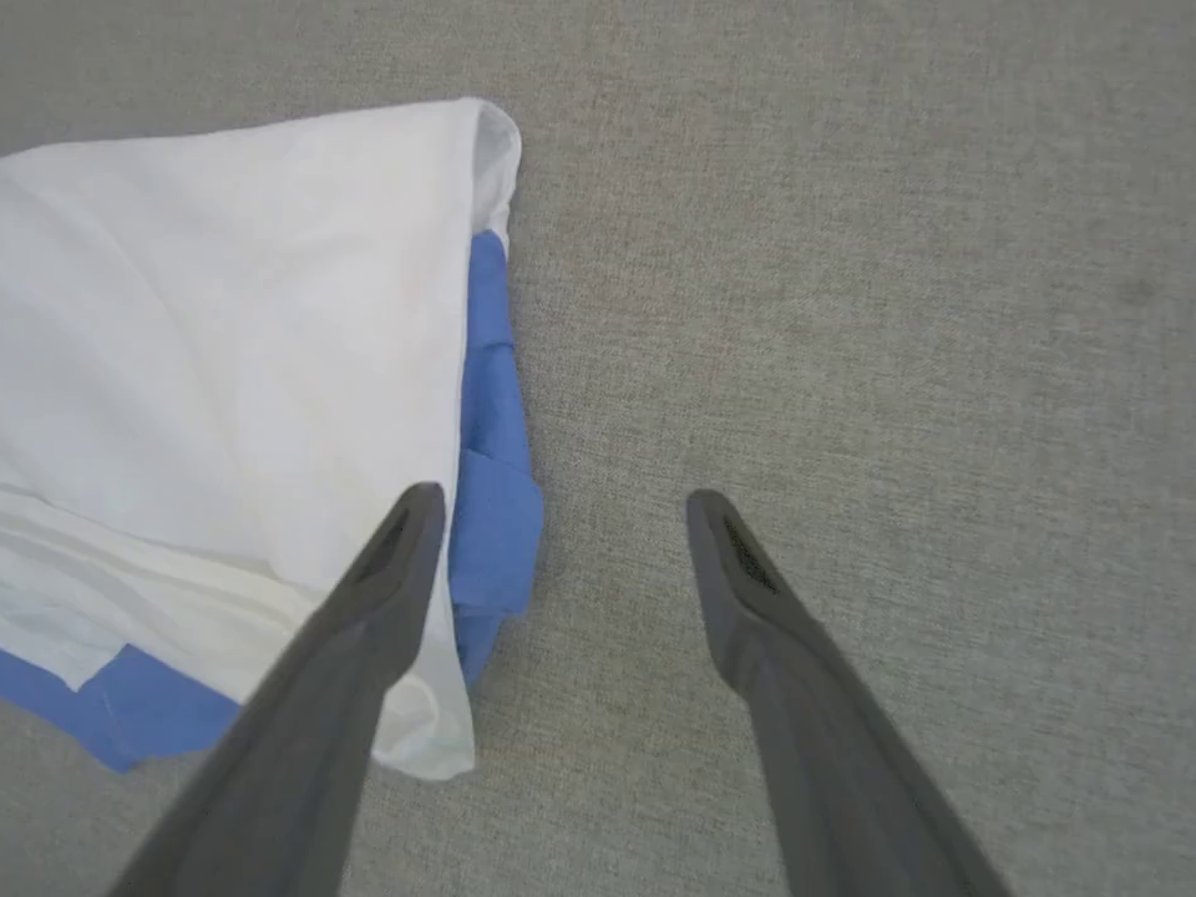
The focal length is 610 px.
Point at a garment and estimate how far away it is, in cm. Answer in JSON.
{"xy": [120, 363], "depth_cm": 18.0}
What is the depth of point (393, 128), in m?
0.177
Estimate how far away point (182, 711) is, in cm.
18.0
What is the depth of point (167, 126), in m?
0.226
